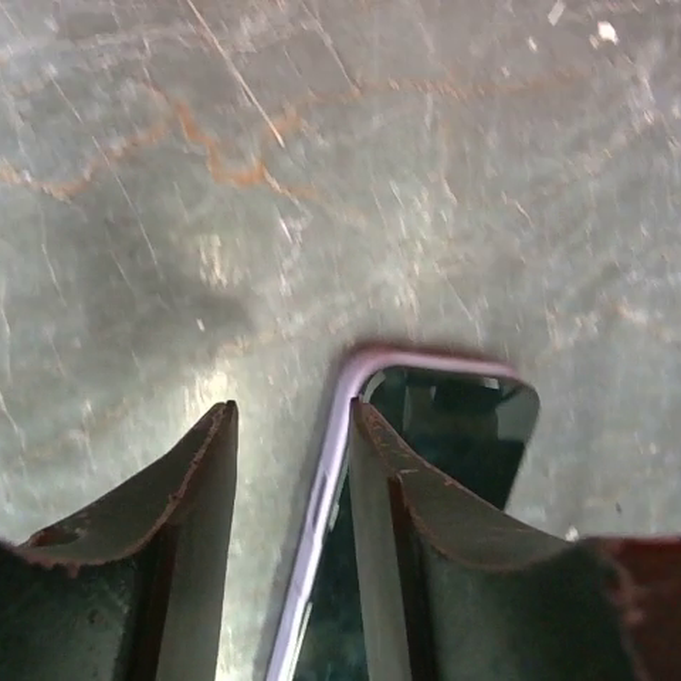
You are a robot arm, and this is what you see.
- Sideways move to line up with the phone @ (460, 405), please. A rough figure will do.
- Probably 6 cm to the right.
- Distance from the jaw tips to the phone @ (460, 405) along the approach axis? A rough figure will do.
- 4 cm ahead.
